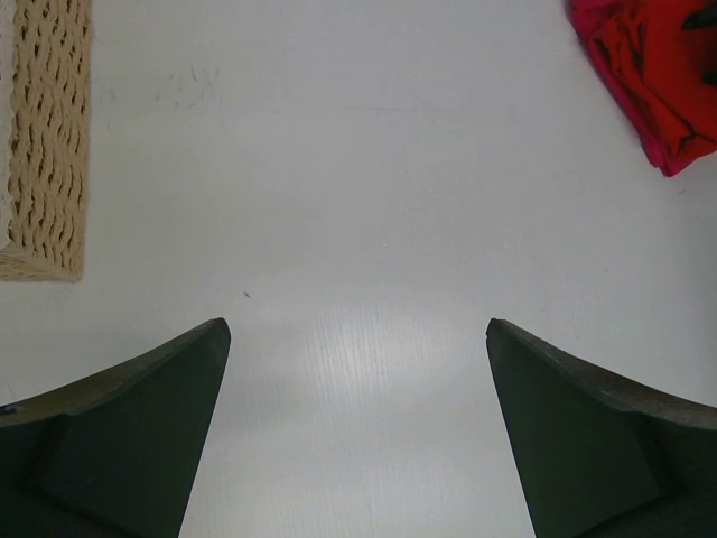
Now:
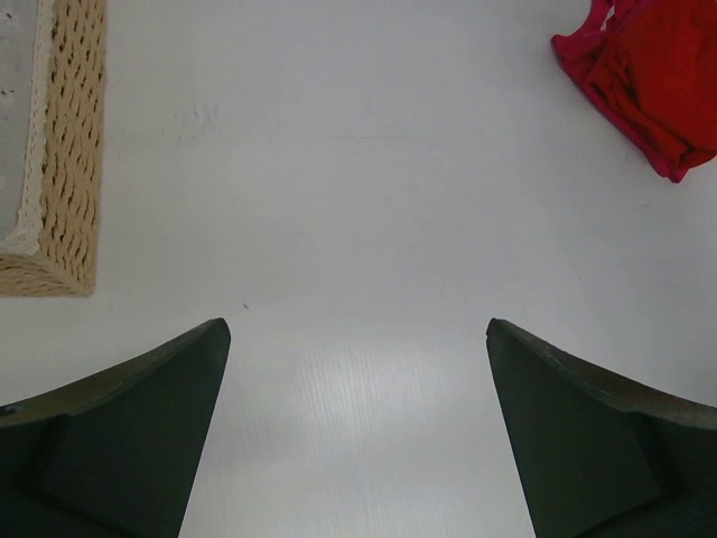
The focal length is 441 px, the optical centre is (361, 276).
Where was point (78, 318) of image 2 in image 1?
[65, 305]
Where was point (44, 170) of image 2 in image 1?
[14, 148]
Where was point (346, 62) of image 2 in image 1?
[363, 21]
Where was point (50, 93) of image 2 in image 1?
[20, 53]
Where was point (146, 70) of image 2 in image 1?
[137, 24]
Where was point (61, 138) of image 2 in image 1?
[36, 107]
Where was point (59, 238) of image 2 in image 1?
[38, 223]
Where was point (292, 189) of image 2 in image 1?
[300, 167]
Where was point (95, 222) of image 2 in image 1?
[82, 199]
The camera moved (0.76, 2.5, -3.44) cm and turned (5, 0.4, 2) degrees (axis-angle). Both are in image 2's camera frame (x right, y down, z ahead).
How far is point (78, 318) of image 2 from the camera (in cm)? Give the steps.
Same point in image 1: (65, 305)
Lens distortion: small
With the camera's turn undone = (65, 305) rotated by (-5, -0.4, -2) degrees = (59, 355)
Shift in y = 355 - 318 = 37 px
Pixels from centre = 355 - 276 = 79 px
Depth = (focal length * move down - pixels from centre * move ahead) / shift = (441 * 2.5 - 79 * (-3.44)) / 37 = (1102.5 - (-271.76)) / 37 = 1374.26 / 37 = 37.1 cm
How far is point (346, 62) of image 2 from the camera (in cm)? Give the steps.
Same point in image 1: (363, 21)
Lens distortion: small
With the camera's turn undone = (363, 21) rotated by (-5, -0.4, -2) degrees = (352, 70)
Shift in y = 70 - 62 = 8 px, too small to triangulate
Depth by eye ~ 50.5 cm
